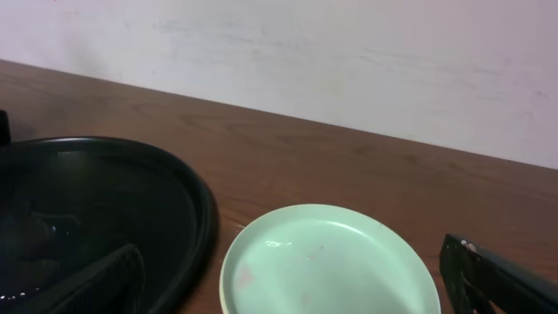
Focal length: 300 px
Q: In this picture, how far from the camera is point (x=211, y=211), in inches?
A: 14.1 inches.
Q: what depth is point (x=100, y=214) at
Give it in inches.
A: 13.0 inches.
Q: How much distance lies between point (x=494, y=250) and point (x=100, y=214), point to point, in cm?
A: 44.9 centimetres.
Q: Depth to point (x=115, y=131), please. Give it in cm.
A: 49.6 centimetres.
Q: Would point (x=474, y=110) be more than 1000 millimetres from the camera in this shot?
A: No.
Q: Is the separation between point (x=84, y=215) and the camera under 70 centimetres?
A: Yes.
